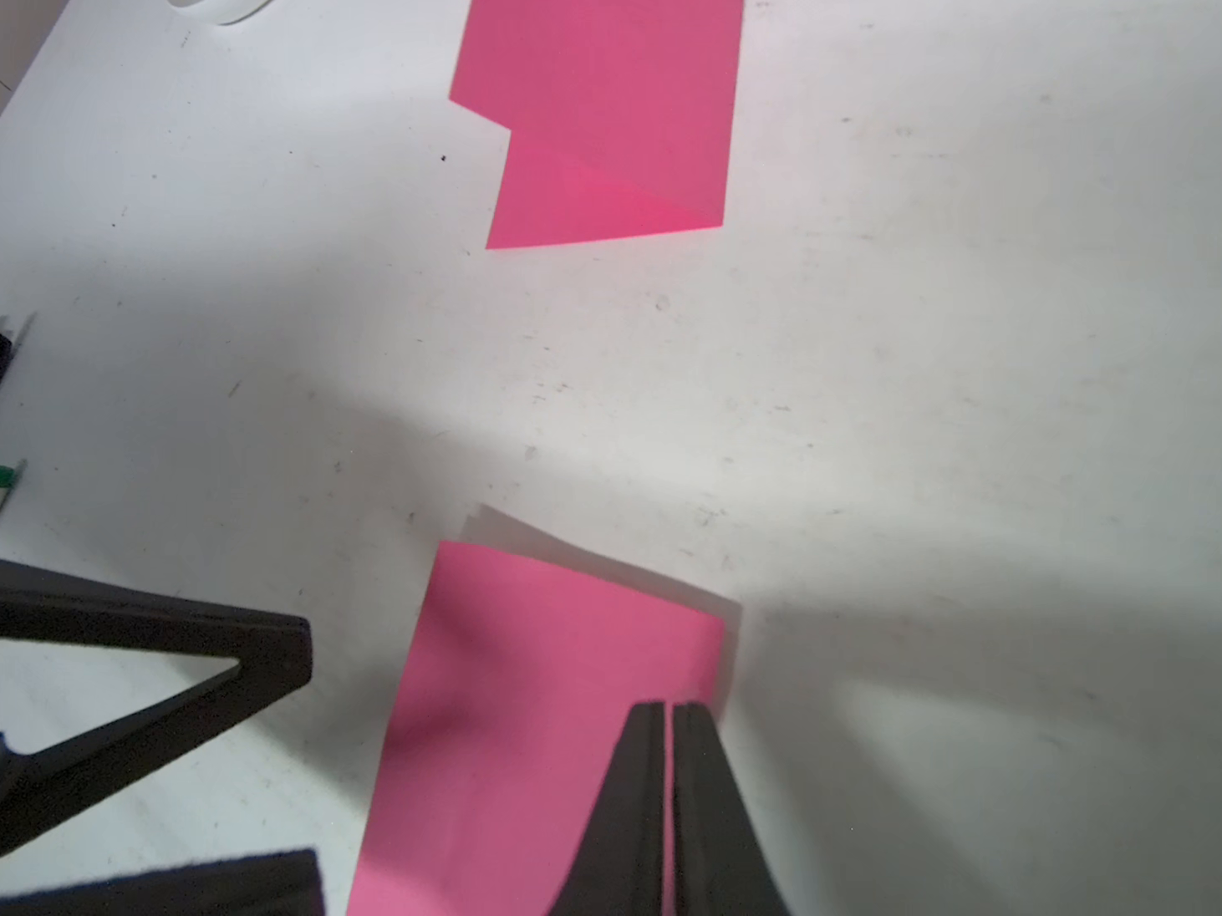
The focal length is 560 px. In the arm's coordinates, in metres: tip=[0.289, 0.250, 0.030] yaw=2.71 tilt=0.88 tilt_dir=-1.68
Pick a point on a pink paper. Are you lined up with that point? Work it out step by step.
Pink paper: pixel (538, 653)
Spot straight below the gripper: (702, 715)
Offset right in the picture ~ -0.036 m
Offset up in the picture ~ 0.010 m
Picture right, in the arm's axes = (cos(yaw), sin(yaw)) = (cos(2.71), sin(2.71)) = (-0.908, 0.418)
Picture up, in the arm's axes = (-sin(yaw), cos(yaw)) = (-0.418, -0.908)
Move = offset right * picture right + offset up * picture up = -0.036 * (-0.908, 0.418) + 0.010 * (-0.418, -0.908) = (0.029, -0.024) m
Goal = tip + move = (0.289, 0.250) + (0.029, -0.024) = (0.318, 0.226) m
Length of the move = sqrt(0.029**2 + (-0.024)**2) = 0.038 m
Lined up (within 0.02 m)? 0.038 >= 0.02, so no
